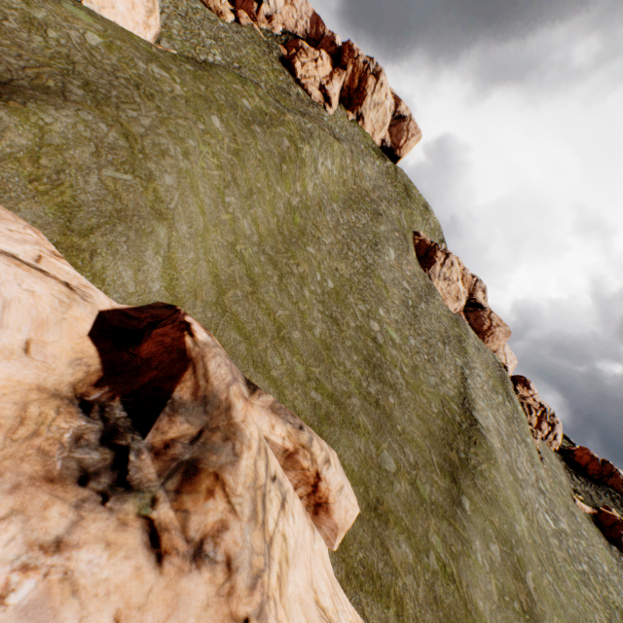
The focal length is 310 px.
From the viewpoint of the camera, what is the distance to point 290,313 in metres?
20.6

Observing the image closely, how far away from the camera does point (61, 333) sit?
859 cm

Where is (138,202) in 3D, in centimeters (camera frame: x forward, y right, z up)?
(1277, -708, 445)

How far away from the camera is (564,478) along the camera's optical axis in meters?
43.5

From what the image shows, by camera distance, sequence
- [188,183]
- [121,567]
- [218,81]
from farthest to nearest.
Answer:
[218,81], [188,183], [121,567]

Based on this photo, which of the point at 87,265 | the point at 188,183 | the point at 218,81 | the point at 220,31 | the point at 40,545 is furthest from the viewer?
the point at 220,31

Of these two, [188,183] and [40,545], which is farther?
[188,183]

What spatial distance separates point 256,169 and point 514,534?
103 feet

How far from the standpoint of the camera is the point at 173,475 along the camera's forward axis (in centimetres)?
743

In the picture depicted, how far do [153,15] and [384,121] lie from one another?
181ft

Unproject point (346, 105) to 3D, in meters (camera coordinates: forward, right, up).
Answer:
(63.72, 7.07, 42.11)

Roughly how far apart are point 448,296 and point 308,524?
49220 mm

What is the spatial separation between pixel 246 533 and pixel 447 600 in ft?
39.9

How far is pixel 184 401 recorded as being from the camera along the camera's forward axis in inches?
342

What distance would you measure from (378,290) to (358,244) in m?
6.50

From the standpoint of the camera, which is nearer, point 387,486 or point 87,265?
point 87,265

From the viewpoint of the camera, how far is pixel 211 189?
18.0 m

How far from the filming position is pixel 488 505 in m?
20.8

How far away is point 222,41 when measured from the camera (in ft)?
144

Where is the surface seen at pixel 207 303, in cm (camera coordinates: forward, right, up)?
(1513, -504, 40)

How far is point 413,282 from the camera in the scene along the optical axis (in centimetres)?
4494

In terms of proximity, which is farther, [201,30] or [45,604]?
[201,30]

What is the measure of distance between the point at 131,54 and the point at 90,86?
578cm
